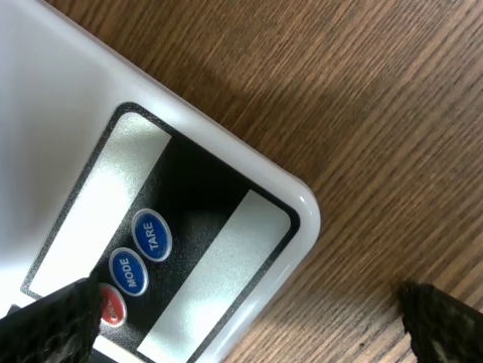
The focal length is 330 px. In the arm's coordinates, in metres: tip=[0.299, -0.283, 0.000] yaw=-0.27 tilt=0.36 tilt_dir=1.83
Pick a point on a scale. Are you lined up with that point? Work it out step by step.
Scale: at (120, 187)
Spot straight below the gripper: (257, 298)
Error right in the image ≈ -0.036 m
Error up in the image ≈ 0.033 m
Image right, in the arm's axes = (cos(yaw), sin(yaw)) = (cos(-0.27), sin(-0.27)) = (0.964, -0.267)
Image up, in the arm's axes = (-sin(yaw), cos(yaw)) = (0.267, 0.964)
Move = error right × image right + error up × image up = -0.036 × (0.964, -0.267) + 0.033 × (0.267, 0.964) = (-0.026, 0.041) m
Goal = tip + move = (0.299, -0.283) + (-0.026, 0.041) = (0.273, -0.242) m
Length of the move = √((-0.026)² + 0.041²) = 0.049 m
Lined up (within 0.02 m)? 0.049 ≥ 0.02, so no
